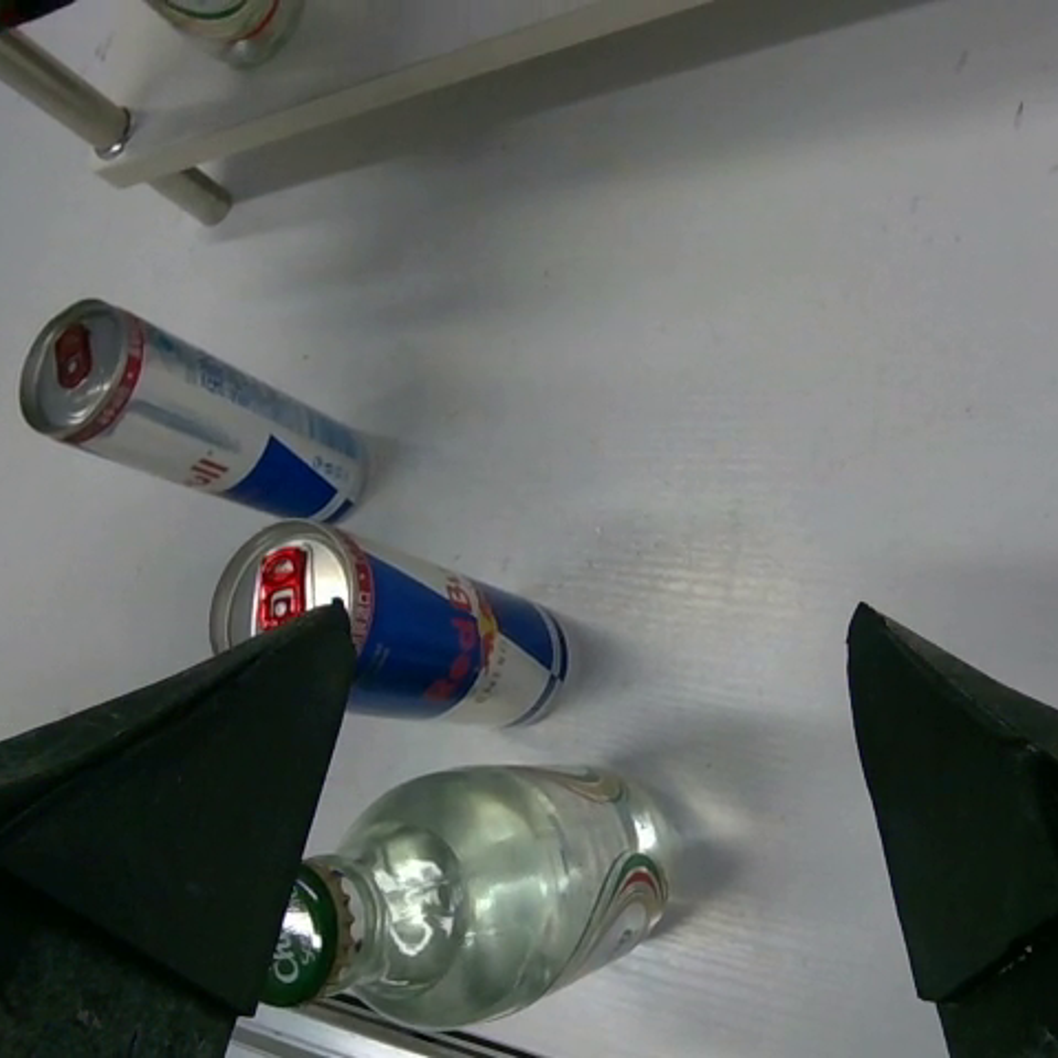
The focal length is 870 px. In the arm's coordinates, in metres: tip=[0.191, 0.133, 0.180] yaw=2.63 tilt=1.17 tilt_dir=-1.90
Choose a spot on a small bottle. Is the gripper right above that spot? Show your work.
Small bottle: at (483, 887)
Spot straight below the gripper: (812, 696)
Error right in the picture ≈ -0.053 m
Error up in the picture ≈ -0.051 m
Picture right, in the arm's axes = (cos(yaw), sin(yaw)) = (cos(2.63), sin(2.63)) = (-0.872, 0.490)
Picture up, in the arm's axes = (-sin(yaw), cos(yaw)) = (-0.490, -0.872)
Move = error right × picture right + error up × picture up = -0.053 × (-0.872, 0.490) + (-0.051) × (-0.490, -0.872) = (0.071, 0.019) m
New position = tip + move = (0.191, 0.133) + (0.071, 0.019) = (0.262, 0.152) m
Length of the move = √(0.071² + 0.019²) = 0.073 m
Lined up (within 0.02 m)? 0.073 ≥ 0.02, so no
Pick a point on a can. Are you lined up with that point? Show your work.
Can: at (115, 386)
Spot straight below the gripper: (812, 696)
Error right in the picture ≈ -0.202 m
Error up in the picture ≈ 0.098 m
Picture right, in the arm's axes = (cos(yaw), sin(yaw)) = (cos(2.63), sin(2.63)) = (-0.872, 0.490)
Picture up, in the arm's axes = (-sin(yaw), cos(yaw)) = (-0.490, -0.872)
Move = error right × picture right + error up × picture up = -0.202 × (-0.872, 0.490) + 0.098 × (-0.490, -0.872) = (0.128, -0.184) m
New position = tip + move = (0.191, 0.133) + (0.128, -0.184) = (0.319, -0.051) m
Length of the move = √(0.128² + (-0.184)²) = 0.224 m
Lined up (within 0.02 m)? 0.224 ≥ 0.02, so no
